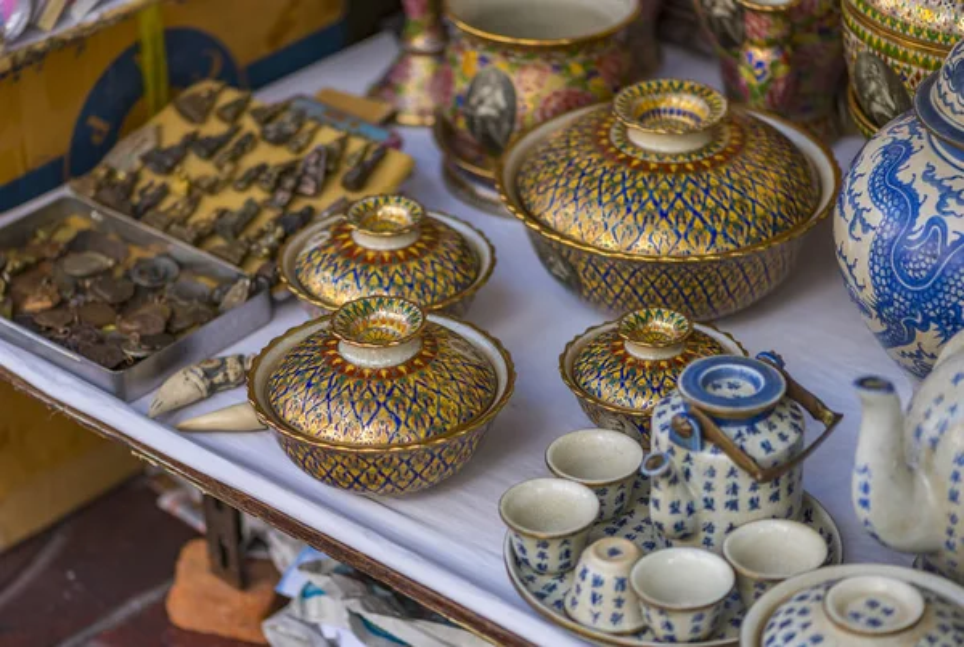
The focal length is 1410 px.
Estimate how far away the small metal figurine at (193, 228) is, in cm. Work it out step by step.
Edges: (168, 231), (224, 214)
Actual span ≈ 6.8 cm
Span in pixels = √((224 − 168)² + (231 − 214)²) = 59 px
Depth = focal length × actual span / span in pixels = 1410 × 6.8 / 59 = 162.5 cm
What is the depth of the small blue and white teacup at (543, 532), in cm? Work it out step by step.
Edges: (498, 511), (599, 511)
Actual span ≈ 8.3 cm
Span in pixels = 599 − 498 = 101 px
Depth = focal length × actual span / span in pixels = 1410 × 8.3 / 101 = 115.9 cm
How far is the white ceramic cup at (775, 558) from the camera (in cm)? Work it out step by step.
Edges: (737, 588), (825, 539)
Actual span ≈ 7.7 cm
Span in pixels = √((825 − 737)² + (588 − 539)²) = 101 px
Depth = focal length × actual span / span in pixels = 1410 × 7.7 / 101 = 107.5 cm
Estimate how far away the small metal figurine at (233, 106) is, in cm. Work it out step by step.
Edges: (248, 93), (221, 120)
Actual span ≈ 4.9 cm
Span in pixels = √((248 − 221)² + (120 − 93)²) = 38 px
Depth = focal length × actual span / span in pixels = 1410 × 4.9 / 38 = 181.8 cm
